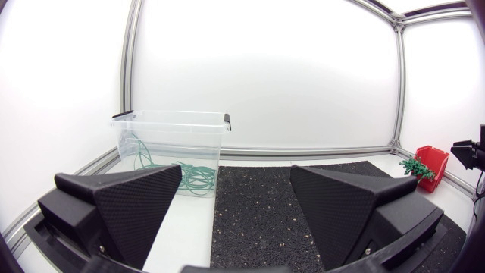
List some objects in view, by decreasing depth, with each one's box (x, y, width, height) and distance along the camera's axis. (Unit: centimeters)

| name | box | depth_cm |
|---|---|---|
| green cable | [132, 133, 84, 63] | 35.9 |
| clear plastic bin | [111, 111, 119, 86] | 32.6 |
| black speckled rubber mat | [211, 162, 254, 110] | 28.2 |

